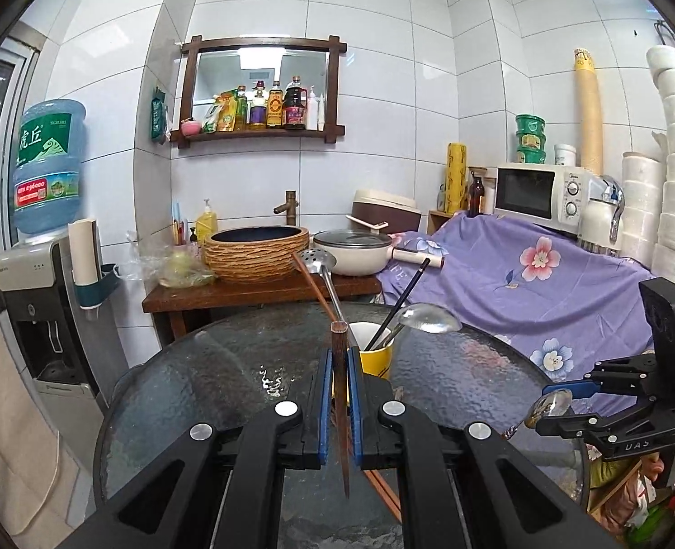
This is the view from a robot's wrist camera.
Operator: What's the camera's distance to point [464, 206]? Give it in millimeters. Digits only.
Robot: 1219
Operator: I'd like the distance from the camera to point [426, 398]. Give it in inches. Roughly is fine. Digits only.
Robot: 15
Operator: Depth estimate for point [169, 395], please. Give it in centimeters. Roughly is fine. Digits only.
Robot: 36
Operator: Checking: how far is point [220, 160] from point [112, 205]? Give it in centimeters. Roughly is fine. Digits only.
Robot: 54
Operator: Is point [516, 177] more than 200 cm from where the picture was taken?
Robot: no
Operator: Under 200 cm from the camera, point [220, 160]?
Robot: yes
